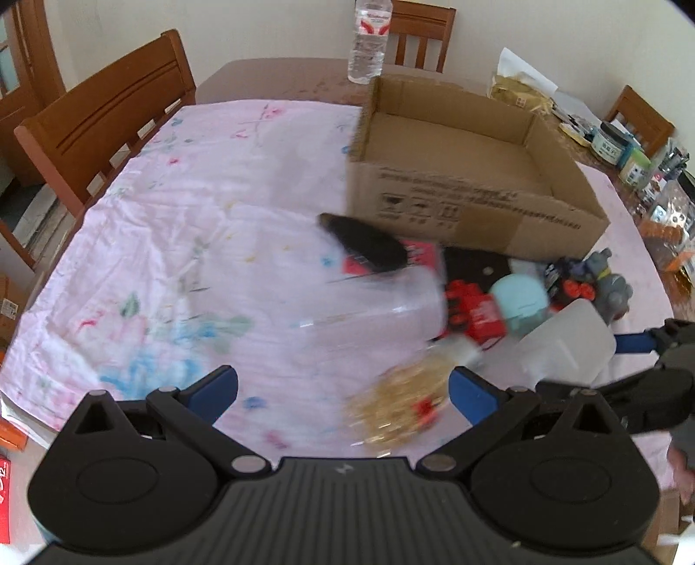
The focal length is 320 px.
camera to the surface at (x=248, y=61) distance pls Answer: about 0.588 meters
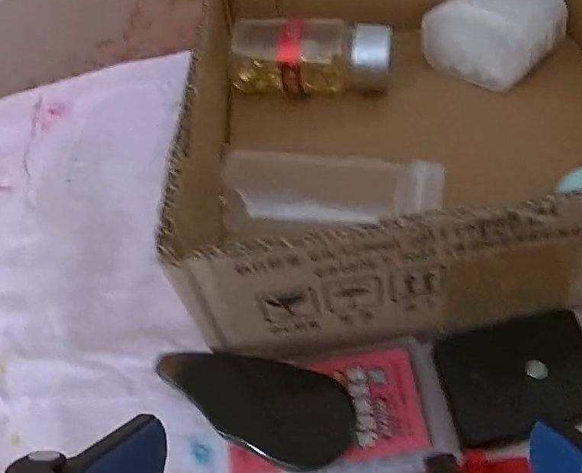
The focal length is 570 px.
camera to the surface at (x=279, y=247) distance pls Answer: about 0.186 meters
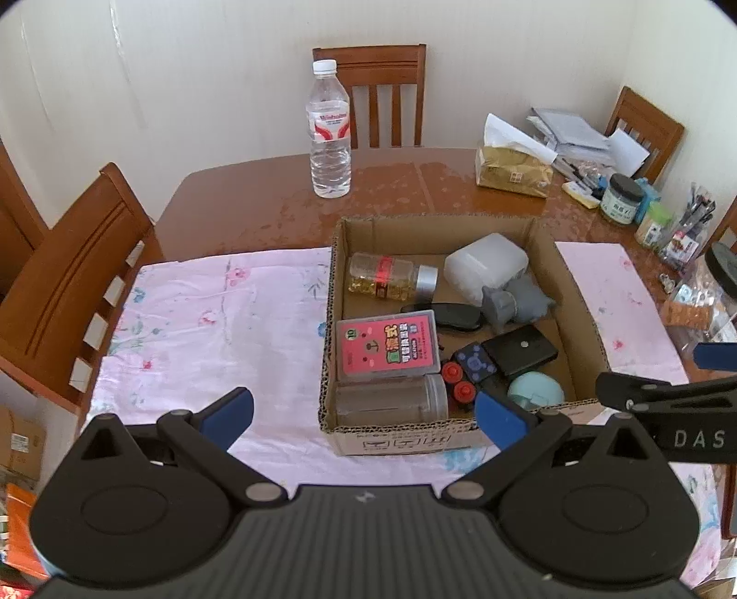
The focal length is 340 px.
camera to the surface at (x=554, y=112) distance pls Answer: about 1.088 meters
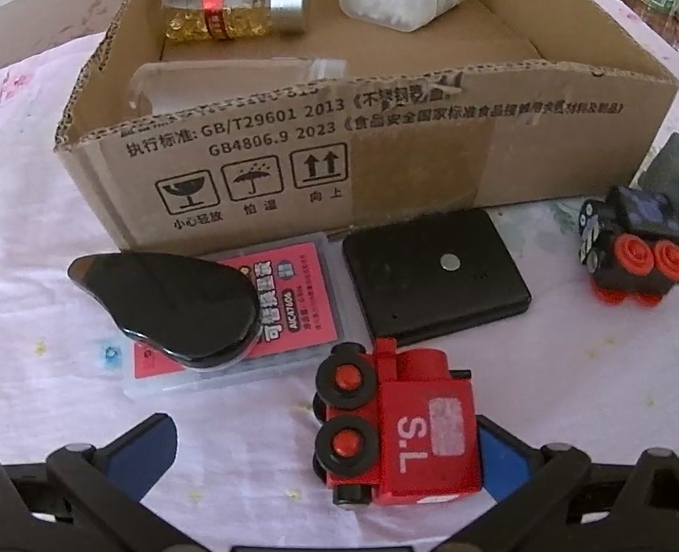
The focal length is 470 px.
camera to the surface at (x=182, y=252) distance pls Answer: about 0.186 meters
